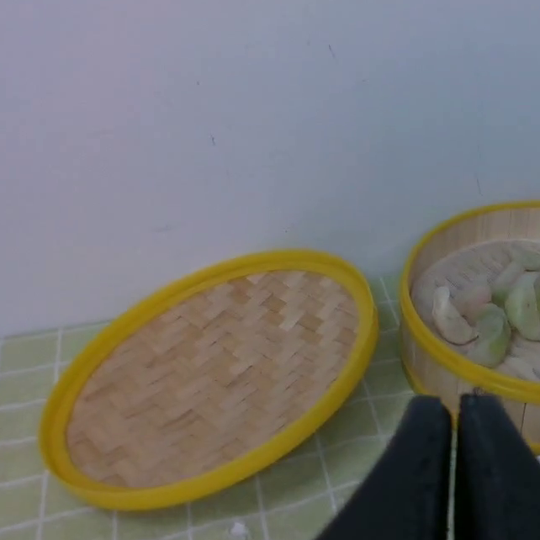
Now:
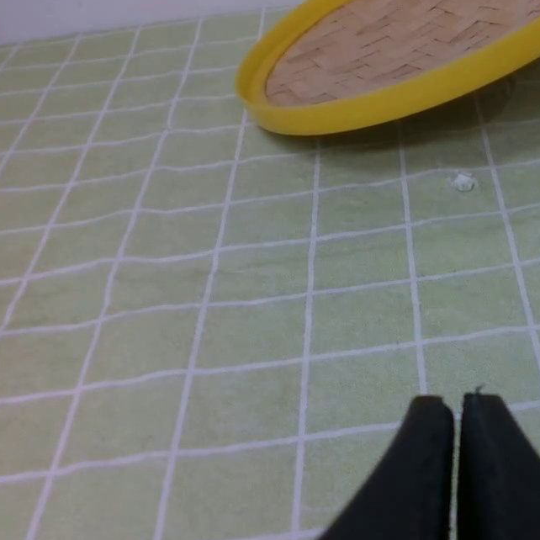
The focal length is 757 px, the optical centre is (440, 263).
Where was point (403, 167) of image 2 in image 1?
[189, 518]
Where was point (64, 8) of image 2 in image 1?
out of view
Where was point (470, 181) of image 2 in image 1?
[244, 531]
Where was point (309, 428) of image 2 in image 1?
out of view
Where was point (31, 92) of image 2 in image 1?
out of view
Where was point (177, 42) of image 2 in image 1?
out of view
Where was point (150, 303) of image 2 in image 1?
out of view
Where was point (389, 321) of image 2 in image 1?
out of view
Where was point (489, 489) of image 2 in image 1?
on the gripper
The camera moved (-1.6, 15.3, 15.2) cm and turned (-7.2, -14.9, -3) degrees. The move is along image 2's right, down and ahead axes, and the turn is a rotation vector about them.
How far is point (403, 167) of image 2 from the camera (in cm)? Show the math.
Same point in image 1: (189, 518)
Lens distortion: small
Corrected for the turn = (189, 518) rotated by (7.2, 14.9, 3) degrees = (390, 398)
Parallax in y = 398 - 167 = 231 px
Pixels from centre = 398 - 263 = 135 px
Depth = (focal length × move down - pixels from centre × move ahead) / parallax = (757 × 15.3 - 135 × 15.2) / 231 = (11582.1 - 2052) / 231 = 9530.1 / 231 = 41.3 cm
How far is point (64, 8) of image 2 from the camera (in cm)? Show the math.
Same point in image 1: out of view, so can't triangulate
Estimated depth ≈ 59.0 cm
